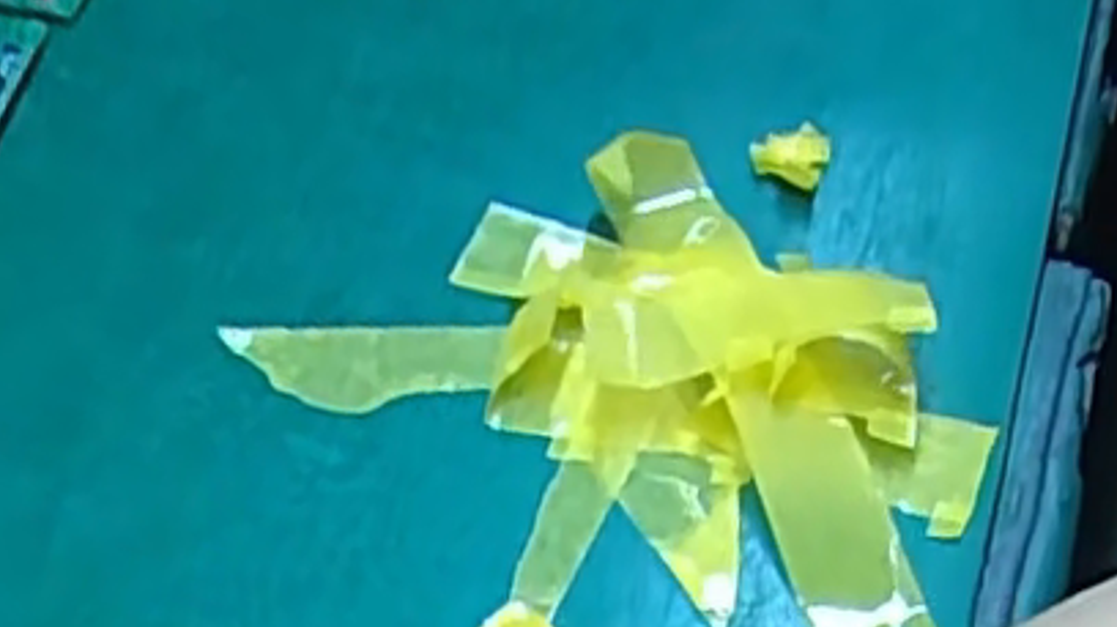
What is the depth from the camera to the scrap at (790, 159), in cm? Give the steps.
Edge pixels: (749, 156), (831, 156)
Real span across the view ~ 2.3 cm
Apparent span = 831 - 749 = 82 px
Focal length ~ 1670 px
Depth = focal length * real span / apparent span = 1670 * 2.3 / 82 = 46.8 cm
